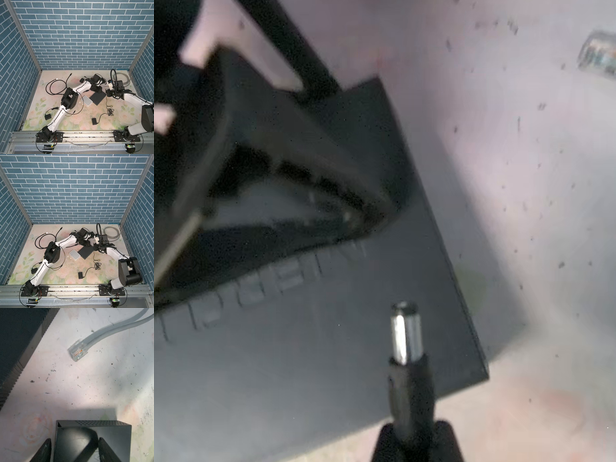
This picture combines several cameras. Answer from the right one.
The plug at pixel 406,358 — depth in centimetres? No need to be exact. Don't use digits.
Nine centimetres
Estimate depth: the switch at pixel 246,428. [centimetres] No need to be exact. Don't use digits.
Sixteen centimetres
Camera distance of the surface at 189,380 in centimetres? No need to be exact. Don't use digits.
Sixteen centimetres
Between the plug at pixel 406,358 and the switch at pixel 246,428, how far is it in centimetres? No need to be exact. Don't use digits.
Nine centimetres
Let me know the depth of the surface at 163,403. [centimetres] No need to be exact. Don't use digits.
Sixteen centimetres
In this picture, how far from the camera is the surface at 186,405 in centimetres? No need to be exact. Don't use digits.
Sixteen centimetres
